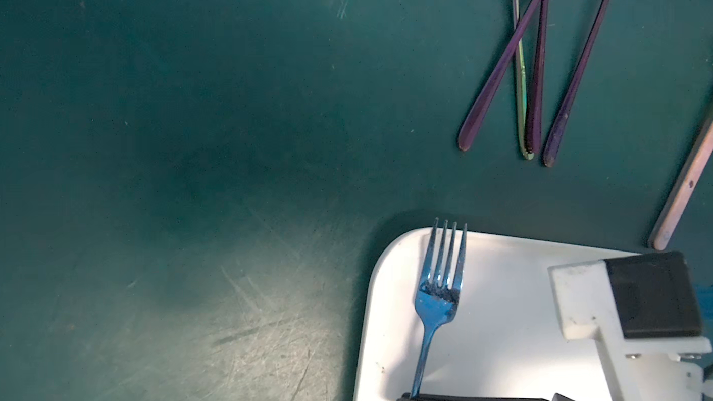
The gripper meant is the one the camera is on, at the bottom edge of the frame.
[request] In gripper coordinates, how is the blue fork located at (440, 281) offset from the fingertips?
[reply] The hand-frame displacement from the fingertips to the blue fork located at (440, 281) is 5.9 cm to the right, 4.2 cm down and 9.8 cm forward.
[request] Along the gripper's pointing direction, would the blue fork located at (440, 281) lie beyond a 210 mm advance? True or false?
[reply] False.
